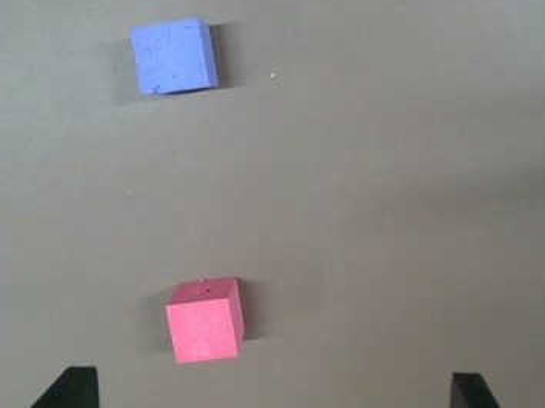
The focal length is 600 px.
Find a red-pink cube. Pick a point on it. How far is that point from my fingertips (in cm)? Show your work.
Where the fingertips would meet: at (275, 406), depth ≈ 16.4 cm
Red-pink cube: at (207, 321), depth ≈ 55.8 cm
Ahead = object depth − fingertip depth = 55.8 − 16.4 = 39.4 cm
Right of the fingertips ≈ -8.9 cm
Down from the fingertips ≈ 6.9 cm
Total distance = √(ahead² + right² + down²) = √(39.4² + (-8.9)² + 6.9²) = 41.0 cm
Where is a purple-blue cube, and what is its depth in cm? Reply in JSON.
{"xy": [174, 57], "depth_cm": 51.9}
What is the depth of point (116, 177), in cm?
59.4
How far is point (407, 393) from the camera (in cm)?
63.5
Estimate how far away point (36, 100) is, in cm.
58.1
